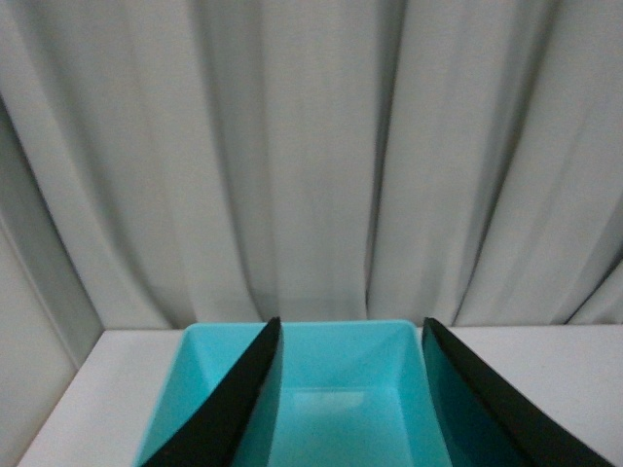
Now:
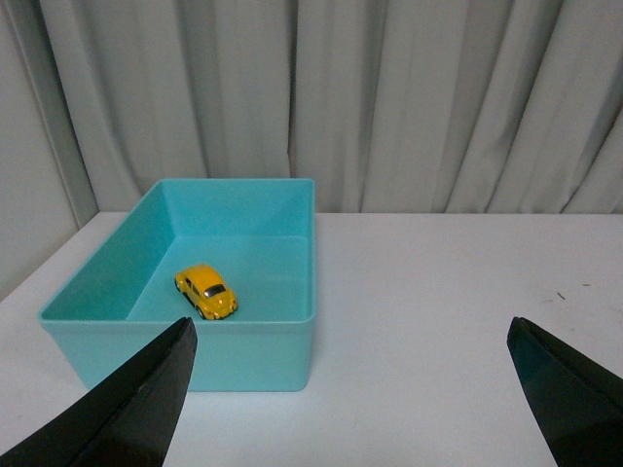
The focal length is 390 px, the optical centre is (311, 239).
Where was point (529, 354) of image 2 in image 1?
on the gripper
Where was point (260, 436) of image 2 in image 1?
out of view
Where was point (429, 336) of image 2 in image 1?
hidden
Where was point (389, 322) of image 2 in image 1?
hidden
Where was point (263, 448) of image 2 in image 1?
out of view
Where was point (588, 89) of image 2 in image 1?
out of view
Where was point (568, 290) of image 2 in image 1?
out of view
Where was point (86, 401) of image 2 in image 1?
on the gripper
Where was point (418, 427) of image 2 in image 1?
out of view
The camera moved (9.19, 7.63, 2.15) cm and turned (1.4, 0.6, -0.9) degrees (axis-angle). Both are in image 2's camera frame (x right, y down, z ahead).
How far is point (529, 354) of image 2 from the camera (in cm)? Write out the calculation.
Same point in image 1: it moves with the camera, so can't triangulate
Depth: about 9.3 cm
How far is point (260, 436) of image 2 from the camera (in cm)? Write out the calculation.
Same point in image 1: out of view, so can't triangulate
Depth: about 34.4 cm
